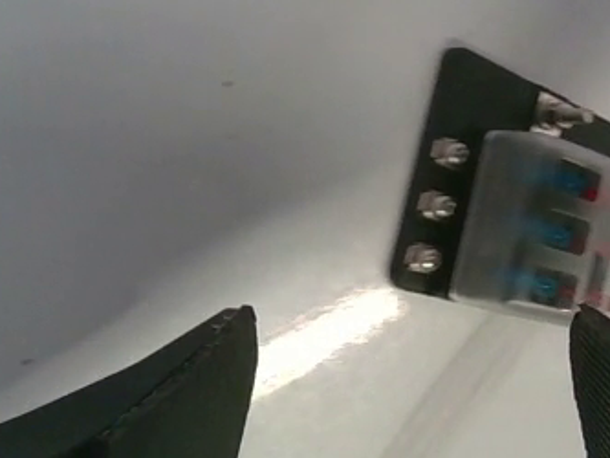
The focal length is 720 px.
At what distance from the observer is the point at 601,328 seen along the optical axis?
0.12 m

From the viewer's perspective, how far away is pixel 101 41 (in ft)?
0.51

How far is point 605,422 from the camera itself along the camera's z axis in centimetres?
11.0

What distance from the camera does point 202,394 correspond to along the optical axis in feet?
0.41

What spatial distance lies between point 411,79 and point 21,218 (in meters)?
0.10

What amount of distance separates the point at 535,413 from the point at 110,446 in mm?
181

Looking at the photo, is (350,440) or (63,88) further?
(350,440)

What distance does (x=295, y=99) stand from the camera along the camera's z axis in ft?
0.59

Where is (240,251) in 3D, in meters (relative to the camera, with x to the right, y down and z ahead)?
(-0.015, 0.006, 0.177)

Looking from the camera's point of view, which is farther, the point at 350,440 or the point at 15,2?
the point at 350,440

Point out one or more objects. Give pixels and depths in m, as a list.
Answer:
- fuse box (471, 96): 0.203 m

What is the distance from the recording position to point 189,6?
164 mm

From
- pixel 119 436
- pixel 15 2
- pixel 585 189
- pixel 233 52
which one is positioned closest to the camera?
pixel 119 436

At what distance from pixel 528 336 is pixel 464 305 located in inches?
1.27

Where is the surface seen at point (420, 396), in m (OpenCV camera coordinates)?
(0.034, 0.050, 0.210)

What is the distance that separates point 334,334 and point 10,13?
0.346 ft

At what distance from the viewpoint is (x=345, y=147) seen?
187 millimetres

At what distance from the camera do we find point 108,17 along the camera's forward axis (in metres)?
0.16
